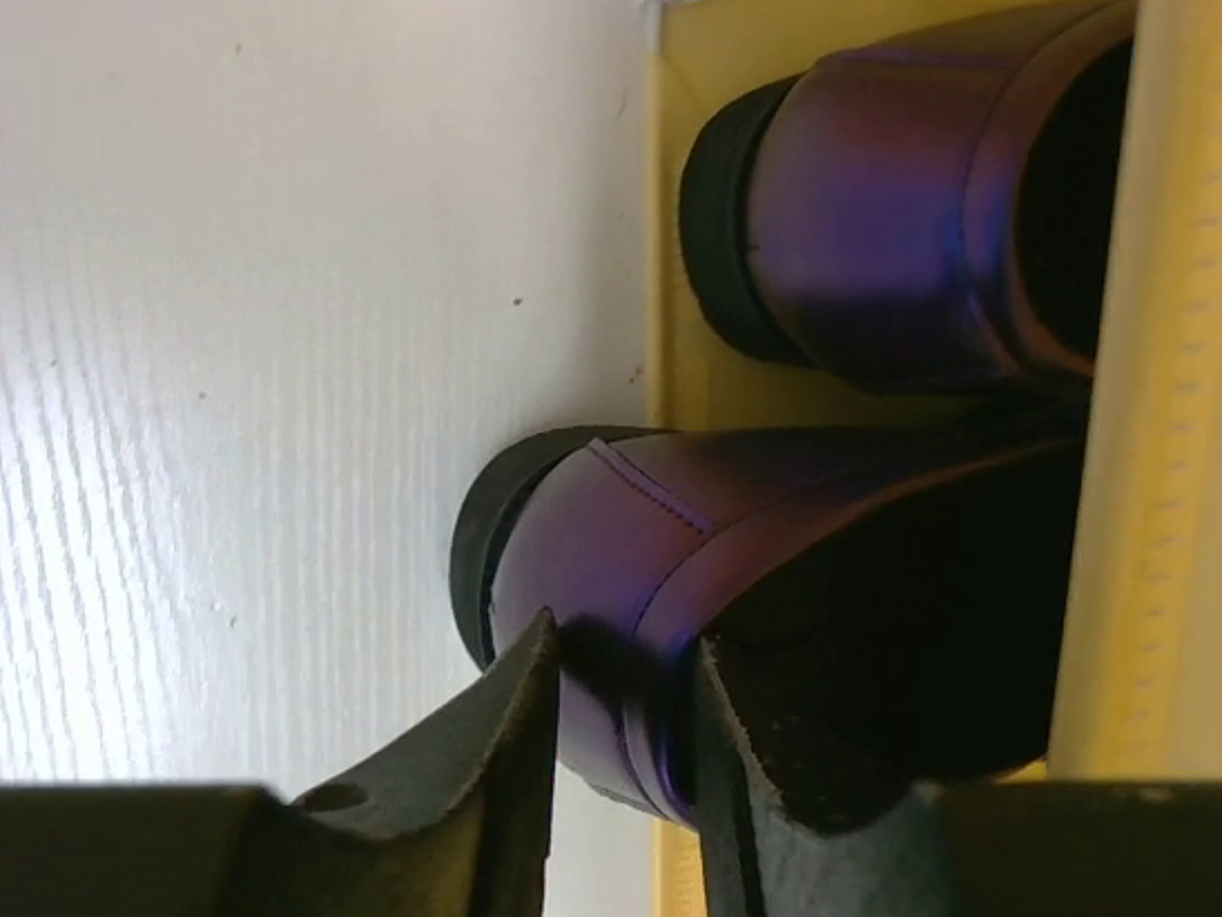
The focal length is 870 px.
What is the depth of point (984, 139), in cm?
14.0
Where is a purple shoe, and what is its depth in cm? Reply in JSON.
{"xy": [895, 210], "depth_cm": 15.5}
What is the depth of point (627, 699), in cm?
14.2
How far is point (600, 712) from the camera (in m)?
0.15
